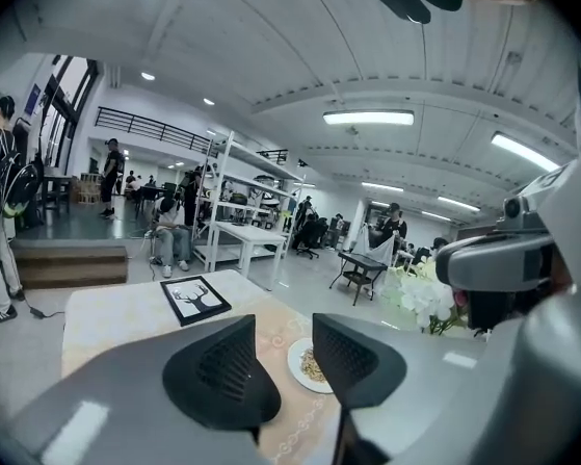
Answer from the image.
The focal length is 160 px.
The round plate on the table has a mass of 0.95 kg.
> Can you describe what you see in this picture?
Your two dark gripper fingers reach over a table holding a framed picture and a plate of food, with white flowers to the right and people and shelves in a large bright room behind.
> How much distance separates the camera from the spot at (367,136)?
around 2.63 meters
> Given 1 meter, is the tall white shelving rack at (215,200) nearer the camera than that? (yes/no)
no
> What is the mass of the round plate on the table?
0.95 kg
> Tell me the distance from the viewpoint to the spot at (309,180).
around 5.80 meters
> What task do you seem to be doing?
Possibly reaching for the plate
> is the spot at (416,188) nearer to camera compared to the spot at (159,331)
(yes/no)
no
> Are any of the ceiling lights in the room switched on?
Yes, they are on.
